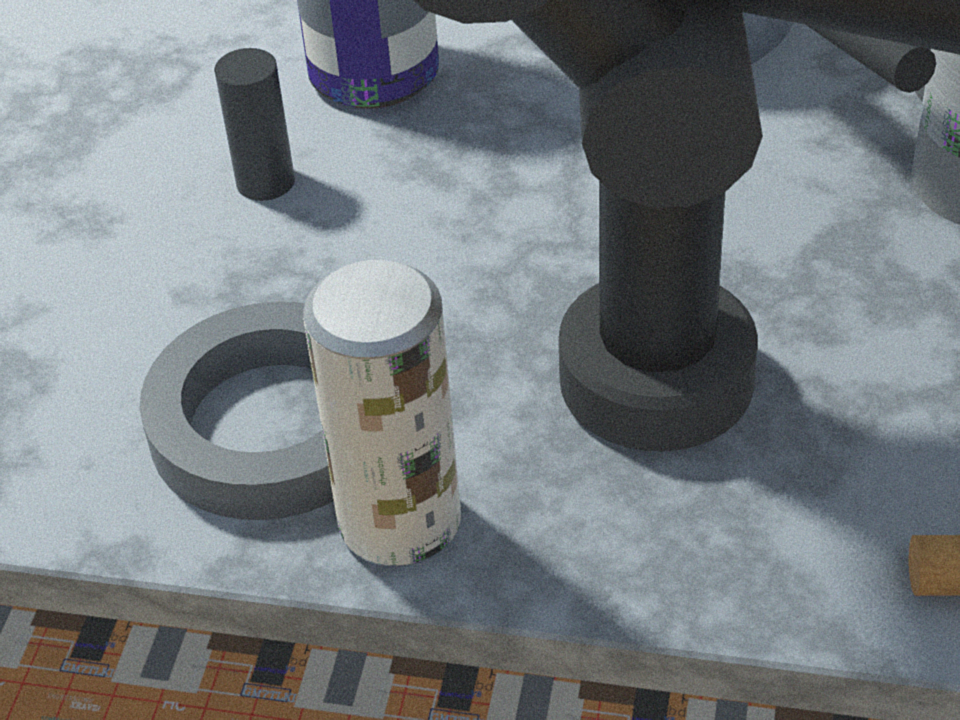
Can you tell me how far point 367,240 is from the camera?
0.90 m

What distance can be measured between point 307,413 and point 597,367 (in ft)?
0.45

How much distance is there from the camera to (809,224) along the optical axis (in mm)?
891

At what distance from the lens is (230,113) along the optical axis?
2.911 feet

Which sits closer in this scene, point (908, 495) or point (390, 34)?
point (908, 495)

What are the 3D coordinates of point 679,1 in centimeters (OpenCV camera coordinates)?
(7.5, -13.5, 67.0)

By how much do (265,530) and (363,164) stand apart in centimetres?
24.9

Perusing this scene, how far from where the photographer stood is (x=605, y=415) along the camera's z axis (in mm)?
780

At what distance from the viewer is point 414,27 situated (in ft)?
3.10

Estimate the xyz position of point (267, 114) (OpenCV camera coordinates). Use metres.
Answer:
(-0.106, -0.123, 0.888)

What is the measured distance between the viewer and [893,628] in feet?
2.36

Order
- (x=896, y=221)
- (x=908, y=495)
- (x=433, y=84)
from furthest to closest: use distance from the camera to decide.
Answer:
(x=433, y=84) > (x=896, y=221) > (x=908, y=495)

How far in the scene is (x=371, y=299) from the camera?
674 mm

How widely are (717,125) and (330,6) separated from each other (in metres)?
0.32

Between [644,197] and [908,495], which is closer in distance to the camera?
[644,197]

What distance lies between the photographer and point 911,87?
2.598 feet

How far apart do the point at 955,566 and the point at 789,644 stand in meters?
0.07
